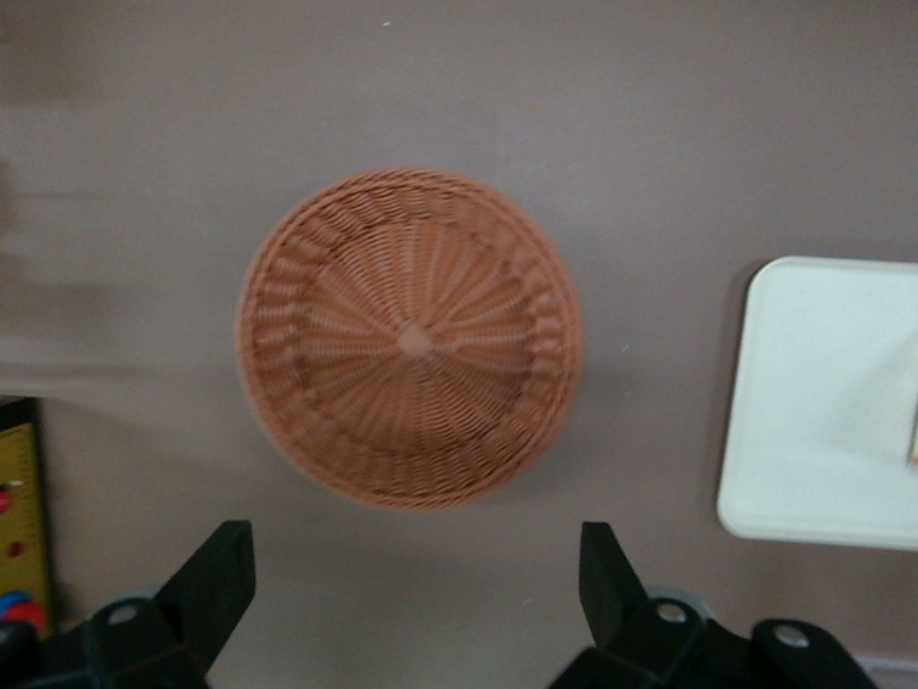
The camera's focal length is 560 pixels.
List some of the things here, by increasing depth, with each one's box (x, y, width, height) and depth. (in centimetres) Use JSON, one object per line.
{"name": "round wicker basket", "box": [238, 168, 344, 342], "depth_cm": 51.3}
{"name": "white plastic tray", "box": [719, 257, 199, 293], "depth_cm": 51.9}
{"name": "yellow black box", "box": [0, 396, 53, 240], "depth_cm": 54.2}

